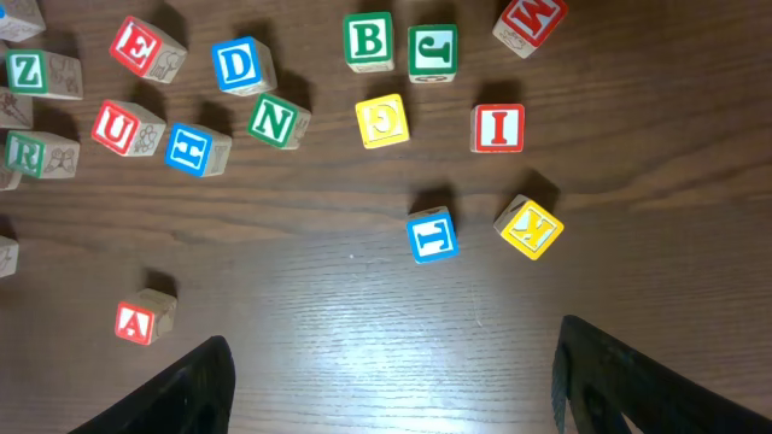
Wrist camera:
In top-left-origin pixel coordinates, would checking whether the y of the blue block seen at (430, 229) is below the y of the yellow block seen at (381, 118) numerically return true?
1: yes 2: no
Answer:
2
To crop the yellow block seen at (381, 118) out of this picture while leaving the cube seen at (526, 224) in, which edge, right or left, should the crop come from?
1: left 2: right
Answer:
1
If you cut out the yellow block seen at (381, 118) and the cube seen at (526, 224) and pasted them in a row keeping their left-to-right order, which would be leftmost, the cube seen at (526, 224) or the yellow block seen at (381, 118)?
1: the yellow block 2: the cube
Answer:
1
